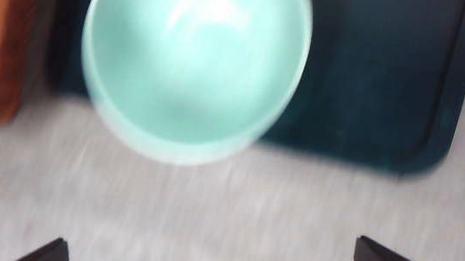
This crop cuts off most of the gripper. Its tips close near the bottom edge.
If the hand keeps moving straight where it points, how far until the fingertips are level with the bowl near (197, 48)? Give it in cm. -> Approx. 15.8 cm.
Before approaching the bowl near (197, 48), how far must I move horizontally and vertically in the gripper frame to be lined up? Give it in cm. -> Left 0.9 cm, up 4.6 cm.
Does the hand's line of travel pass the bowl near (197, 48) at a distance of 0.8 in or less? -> Nope.
